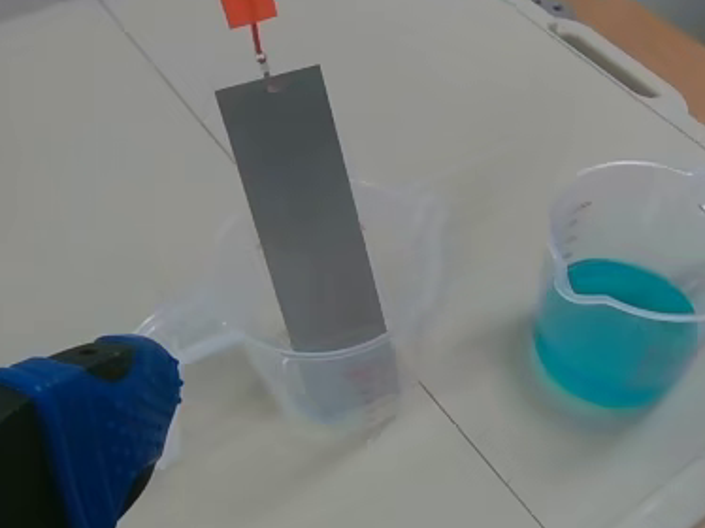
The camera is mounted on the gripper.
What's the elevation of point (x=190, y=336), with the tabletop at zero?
It's 0 mm up.
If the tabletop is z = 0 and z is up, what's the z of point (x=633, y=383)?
Its height is 29 mm.
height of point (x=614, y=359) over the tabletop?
Its height is 44 mm.
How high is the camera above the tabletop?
It's 328 mm up.
